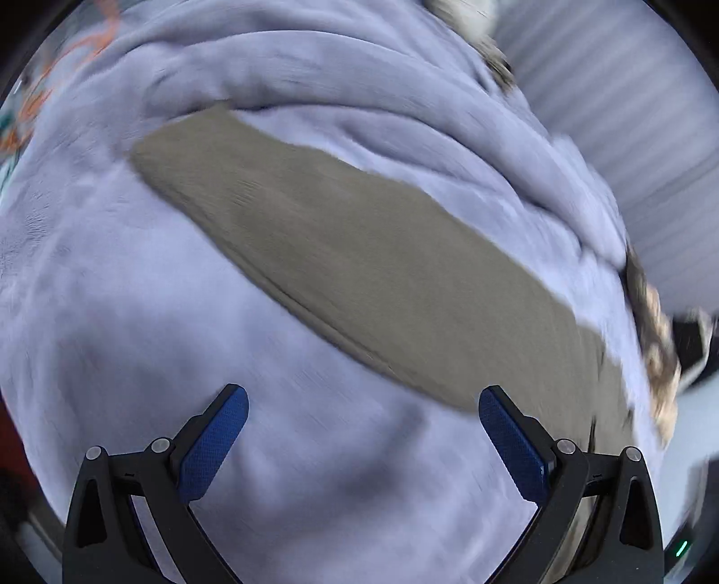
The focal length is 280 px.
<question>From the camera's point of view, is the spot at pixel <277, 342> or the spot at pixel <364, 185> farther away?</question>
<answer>Probably the spot at pixel <364, 185>.</answer>
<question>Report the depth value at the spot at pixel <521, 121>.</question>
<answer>Maybe 24 cm.</answer>
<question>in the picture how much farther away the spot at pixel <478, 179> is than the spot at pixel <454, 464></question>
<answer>9 cm behind.</answer>
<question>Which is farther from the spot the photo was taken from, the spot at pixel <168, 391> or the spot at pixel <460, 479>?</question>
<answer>I'd go with the spot at pixel <460, 479>.</answer>
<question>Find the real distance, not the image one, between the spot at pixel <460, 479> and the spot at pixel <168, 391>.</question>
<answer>Somewhere around 15 cm.</answer>
